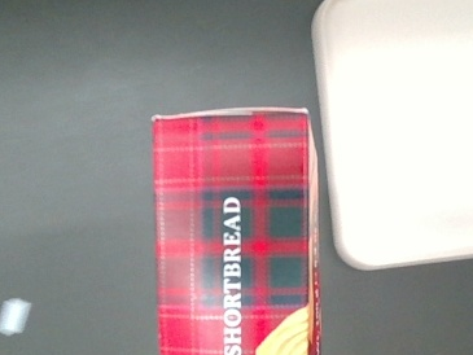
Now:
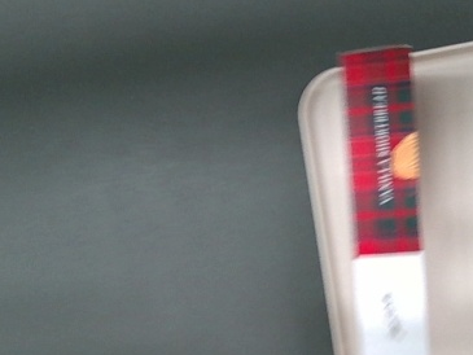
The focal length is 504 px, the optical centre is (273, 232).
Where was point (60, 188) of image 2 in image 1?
[93, 84]
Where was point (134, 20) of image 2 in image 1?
out of view
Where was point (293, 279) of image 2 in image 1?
hidden
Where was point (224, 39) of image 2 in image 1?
out of view
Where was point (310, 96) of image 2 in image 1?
[320, 11]
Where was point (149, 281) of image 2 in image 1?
hidden
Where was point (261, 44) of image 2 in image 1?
out of view
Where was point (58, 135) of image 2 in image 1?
[93, 35]
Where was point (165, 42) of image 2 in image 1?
out of view
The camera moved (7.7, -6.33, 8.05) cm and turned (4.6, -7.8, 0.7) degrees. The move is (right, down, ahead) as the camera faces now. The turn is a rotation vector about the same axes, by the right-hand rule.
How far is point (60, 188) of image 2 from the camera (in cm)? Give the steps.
Same point in image 1: (93, 84)
Lens distortion: small
With the camera's turn undone = (93, 84) rotated by (-4.6, 7.8, -0.7) degrees = (168, 133)
Disparity in x = 168 - 60 = 108 px
Pixels from centre = 168 - 273 = -105 px
Depth = (focal length × move right - pixels from centre × move ahead) / disparity = (504 × 7.7 - (-105) × 8.05) / 108 = (3880.8 - (-845.25)) / 108 = 4726.05 / 108 = 43.8 cm
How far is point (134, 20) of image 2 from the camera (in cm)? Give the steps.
Same point in image 1: out of view, so can't triangulate
Estimated depth ≈ 40.6 cm
